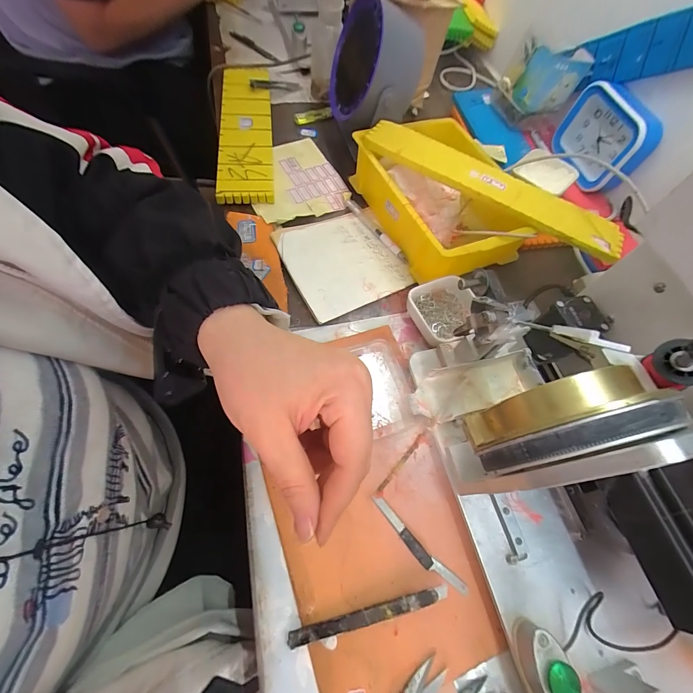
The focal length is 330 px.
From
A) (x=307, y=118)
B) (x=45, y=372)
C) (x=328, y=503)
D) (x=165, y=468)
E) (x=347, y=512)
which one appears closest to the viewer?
(x=328, y=503)

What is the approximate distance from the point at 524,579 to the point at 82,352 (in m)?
0.400

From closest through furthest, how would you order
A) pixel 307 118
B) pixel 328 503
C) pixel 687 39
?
pixel 328 503, pixel 687 39, pixel 307 118

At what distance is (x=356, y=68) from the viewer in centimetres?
56.5

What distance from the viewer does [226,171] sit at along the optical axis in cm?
49.5

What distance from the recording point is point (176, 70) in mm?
782

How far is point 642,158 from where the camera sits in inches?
18.81

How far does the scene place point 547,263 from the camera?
0.525 meters

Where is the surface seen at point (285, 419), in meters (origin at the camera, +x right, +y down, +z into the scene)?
(-0.031, 0.038, 0.169)

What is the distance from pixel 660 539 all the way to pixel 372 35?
670 millimetres

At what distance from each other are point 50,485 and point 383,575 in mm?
263

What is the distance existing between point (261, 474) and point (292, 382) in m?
0.201

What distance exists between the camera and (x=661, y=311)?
0.924 feet

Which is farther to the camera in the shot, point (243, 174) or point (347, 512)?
point (243, 174)

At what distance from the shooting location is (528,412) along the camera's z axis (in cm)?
20.2

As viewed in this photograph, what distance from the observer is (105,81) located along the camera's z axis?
0.684m

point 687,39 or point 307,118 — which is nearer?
point 687,39

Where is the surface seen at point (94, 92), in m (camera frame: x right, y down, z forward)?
(-0.523, -0.526, 0.686)

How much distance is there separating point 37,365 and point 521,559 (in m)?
0.403

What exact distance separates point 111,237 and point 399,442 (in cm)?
30.5

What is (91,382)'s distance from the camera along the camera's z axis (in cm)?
24.4

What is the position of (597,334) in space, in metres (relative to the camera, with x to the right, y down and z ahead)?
(0.169, -0.008, 0.222)

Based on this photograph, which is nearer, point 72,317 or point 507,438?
point 507,438
